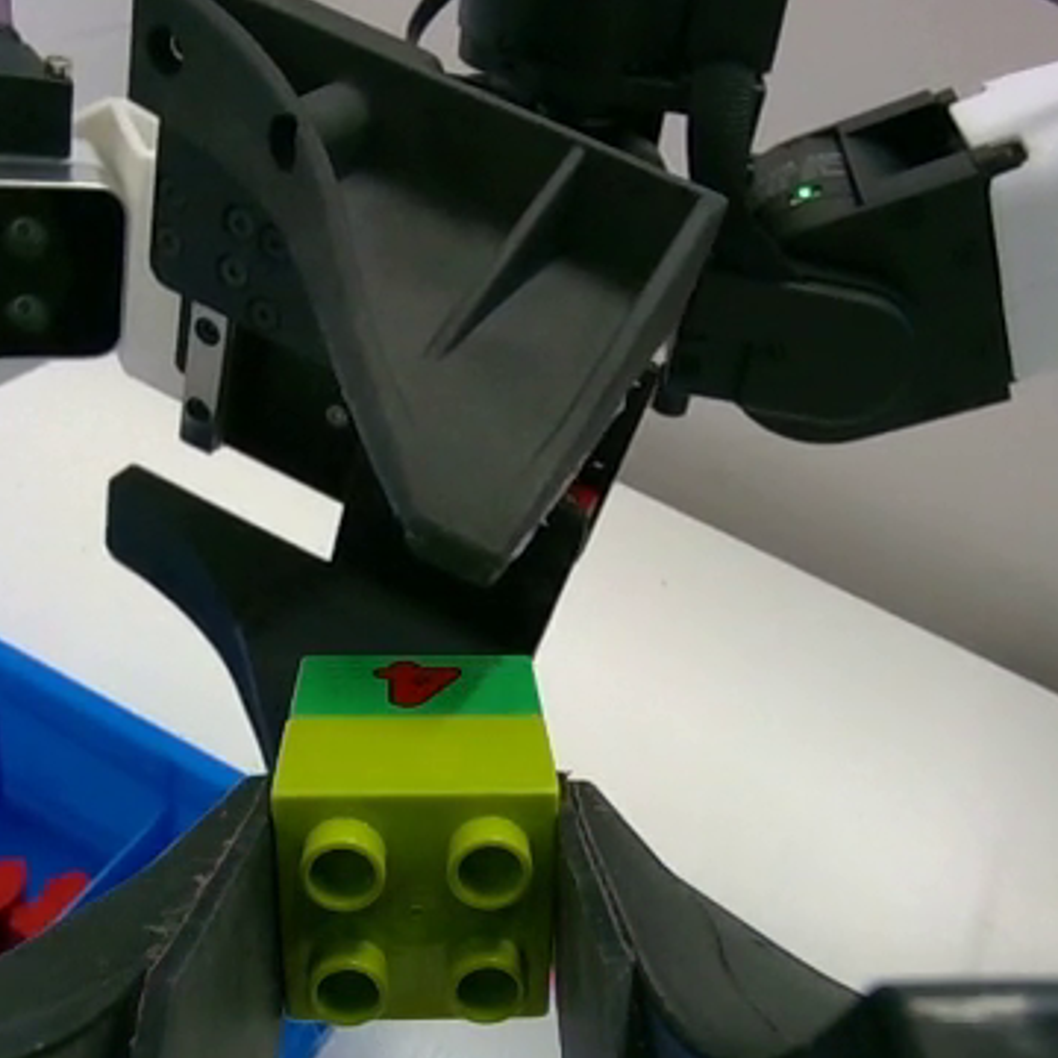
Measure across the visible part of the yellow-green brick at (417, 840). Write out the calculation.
Real size ≈ 3.0 cm
Opposite edges: (278, 844), (554, 838)
Size in pixels = √((554 − 278)² + (844 − 838)²) = 276 px
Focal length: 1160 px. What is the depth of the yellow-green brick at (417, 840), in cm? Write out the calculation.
Depth = focal length × real size / size in pixels = 1160 × 3.0 / 276 = 12.6 cm
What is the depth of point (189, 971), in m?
0.092
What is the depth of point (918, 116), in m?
0.275
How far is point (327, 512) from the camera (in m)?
0.673
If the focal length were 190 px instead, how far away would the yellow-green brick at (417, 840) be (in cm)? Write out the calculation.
Depth = focal length × real size / size in pixels = 190 × 3.0 / 276 = 2.1 cm
